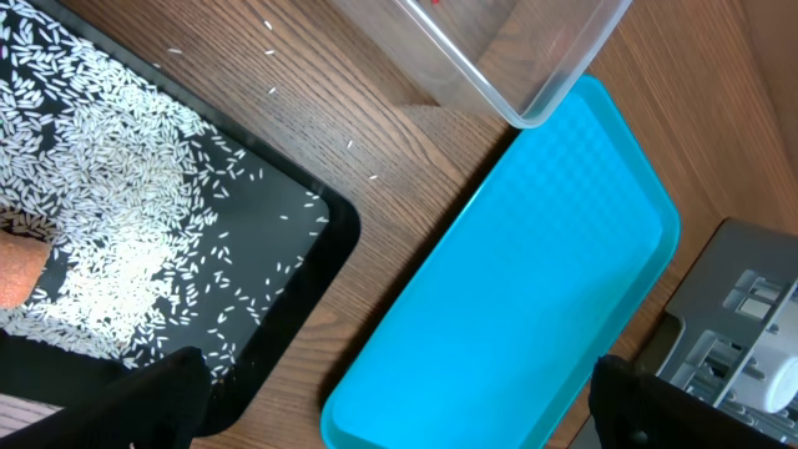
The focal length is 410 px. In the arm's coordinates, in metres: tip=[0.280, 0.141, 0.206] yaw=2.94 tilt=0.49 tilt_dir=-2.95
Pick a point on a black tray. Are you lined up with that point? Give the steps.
Black tray: pixel (54, 376)
Where the gripper would land: (261, 198)
Error right in the image ≈ -0.127 m
Error up in the image ≈ -0.092 m
Image right, in the arm's axes = (cos(yaw), sin(yaw)) = (cos(2.94), sin(2.94)) = (-0.980, 0.200)
Image up, in the arm's axes = (-sin(yaw), cos(yaw)) = (-0.200, -0.980)
Move = error right * image right + error up * image up = -0.127 * (-0.980, 0.200) + (-0.092) * (-0.200, -0.980) = (0.143, 0.065) m
Target = tip + move = (0.280, 0.141) + (0.143, 0.065) = (0.423, 0.206) m
Distance to move = sqrt(0.143^2 + 0.065^2) = 0.157 m
Lined up (within 0.02 m)? 0.157 >= 0.02, so no
